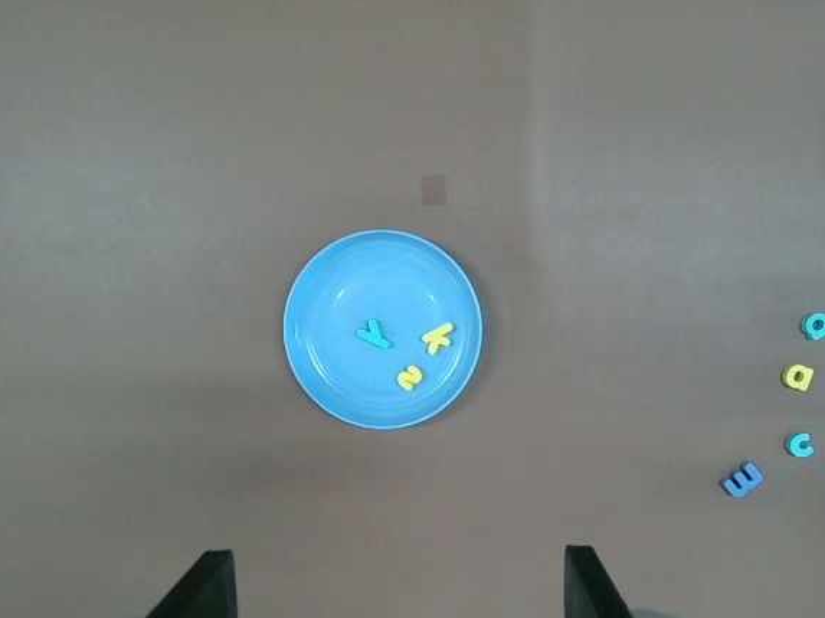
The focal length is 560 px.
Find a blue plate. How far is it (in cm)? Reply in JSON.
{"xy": [383, 311], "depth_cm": 56.9}
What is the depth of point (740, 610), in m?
0.60
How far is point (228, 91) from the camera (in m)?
0.56
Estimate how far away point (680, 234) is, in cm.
56.2
